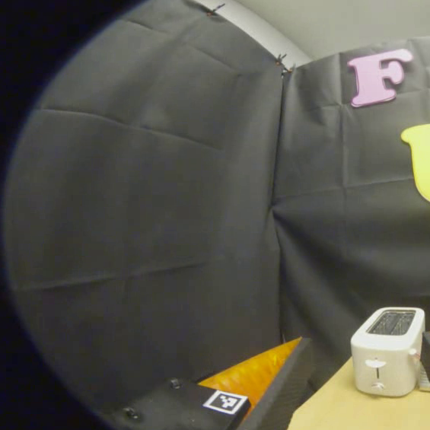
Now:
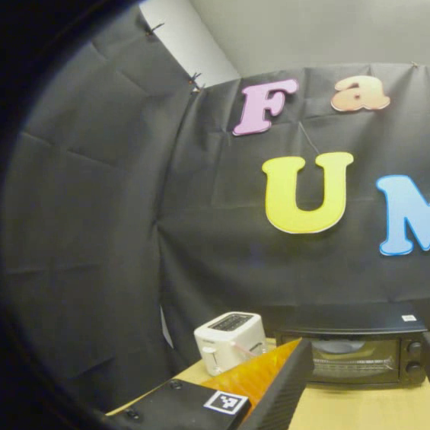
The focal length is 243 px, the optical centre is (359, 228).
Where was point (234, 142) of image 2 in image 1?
[355, 114]
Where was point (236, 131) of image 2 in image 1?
[355, 102]
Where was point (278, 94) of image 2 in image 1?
[393, 63]
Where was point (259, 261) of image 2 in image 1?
[415, 243]
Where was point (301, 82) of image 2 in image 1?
[413, 52]
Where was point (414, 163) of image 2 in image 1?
out of view
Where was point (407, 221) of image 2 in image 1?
out of view
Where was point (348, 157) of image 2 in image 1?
out of view
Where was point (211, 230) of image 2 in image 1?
[348, 210]
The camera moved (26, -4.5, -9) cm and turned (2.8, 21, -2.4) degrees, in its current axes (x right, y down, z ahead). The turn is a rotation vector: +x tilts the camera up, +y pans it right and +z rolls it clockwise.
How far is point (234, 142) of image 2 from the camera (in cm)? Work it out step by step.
Same point in image 1: (355, 114)
Lens distortion: too large to triangulate
Depth ~ 93.9 cm
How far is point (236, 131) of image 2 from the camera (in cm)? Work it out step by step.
Same point in image 1: (355, 102)
Lens distortion: too large to triangulate
Depth ~ 96.5 cm
